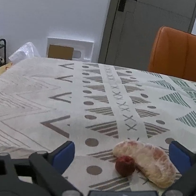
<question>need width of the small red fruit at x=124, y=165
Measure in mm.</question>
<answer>roughly 24 millimetres</answer>
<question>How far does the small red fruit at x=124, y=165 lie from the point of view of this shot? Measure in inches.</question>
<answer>roughly 7.7 inches</answer>
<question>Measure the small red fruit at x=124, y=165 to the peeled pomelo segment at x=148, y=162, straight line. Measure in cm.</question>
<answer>roughly 3.3 centimetres</answer>
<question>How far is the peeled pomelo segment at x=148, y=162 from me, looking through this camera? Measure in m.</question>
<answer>roughly 0.211 metres</answer>
